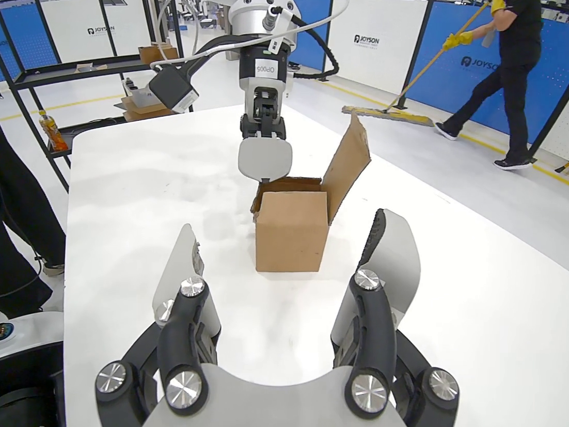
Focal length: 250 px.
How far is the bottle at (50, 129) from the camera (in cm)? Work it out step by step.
Real size ≈ 19.6 cm
Edges: (41, 110), (61, 150)
Apparent size = √((61 − 41)² + (150 − 110)²) = 45 px
Depth = focal length × real size / apparent size = 250 × 19.6 / 45 = 108.9 cm
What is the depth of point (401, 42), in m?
2.46
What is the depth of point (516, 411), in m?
0.20
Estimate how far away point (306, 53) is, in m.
3.40
